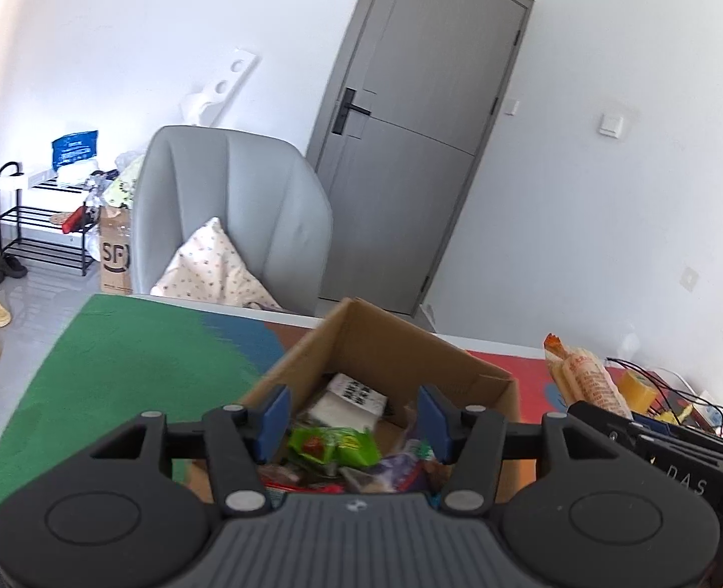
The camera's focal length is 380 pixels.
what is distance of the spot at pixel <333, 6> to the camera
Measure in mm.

Approximately 1359 mm.

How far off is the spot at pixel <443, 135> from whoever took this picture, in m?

Approximately 1.777 m.

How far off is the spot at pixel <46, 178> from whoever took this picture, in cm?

Approximately 128.5 cm.

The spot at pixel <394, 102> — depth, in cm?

Approximately 164.7 cm.

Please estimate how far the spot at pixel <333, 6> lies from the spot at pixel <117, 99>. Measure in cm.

Approximately 111.0 cm.

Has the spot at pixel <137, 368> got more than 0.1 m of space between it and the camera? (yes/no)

Yes.

